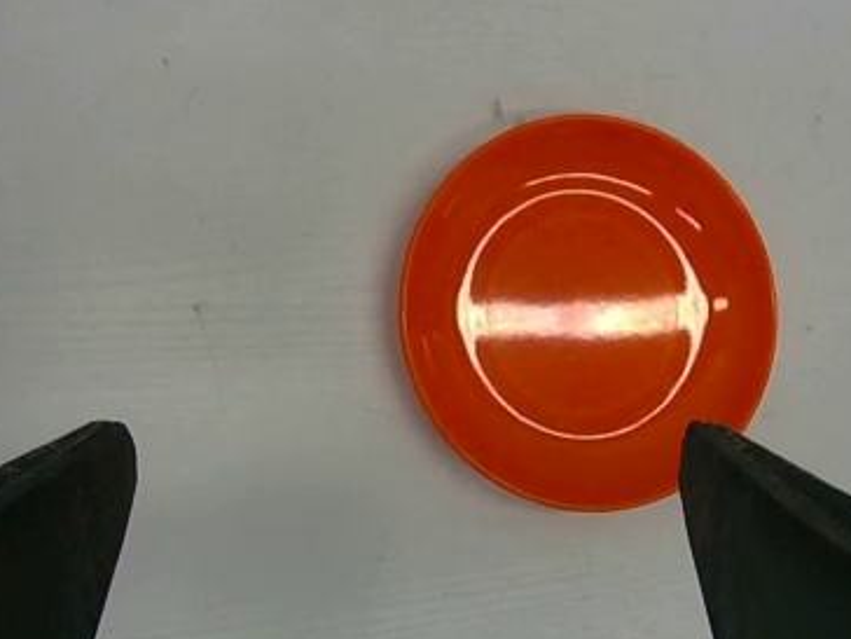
[request] Estimate how much forward motion is left before the fingertips draw even with the orange plate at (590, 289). [meters] Just the number.
[reply] 0.158
[request] How far left or right of the fingertips is the orange plate, in meters? Just the number. Use signs: + is right.
[reply] 0.065
